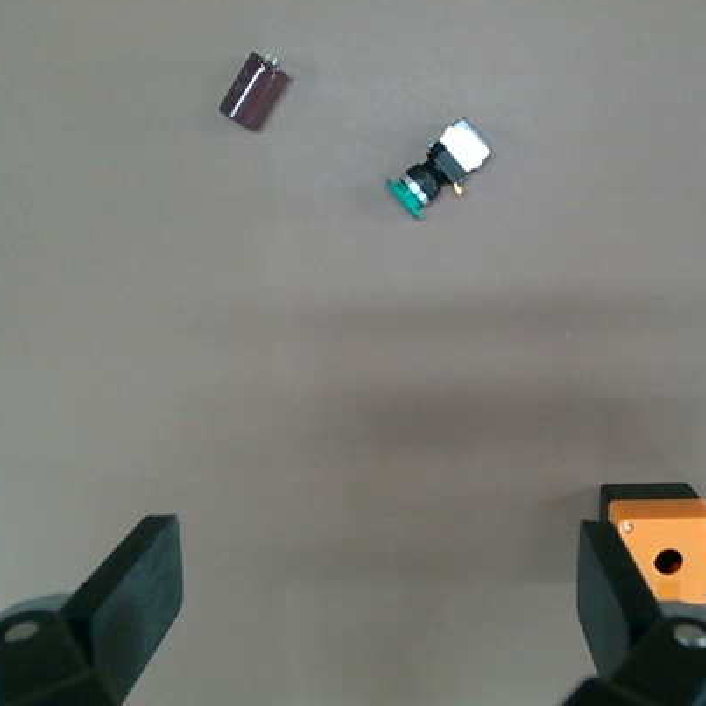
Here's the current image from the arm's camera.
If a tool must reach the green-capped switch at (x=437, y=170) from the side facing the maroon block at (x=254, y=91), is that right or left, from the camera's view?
left
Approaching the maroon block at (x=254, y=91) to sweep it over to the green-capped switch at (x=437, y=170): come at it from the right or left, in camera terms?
left
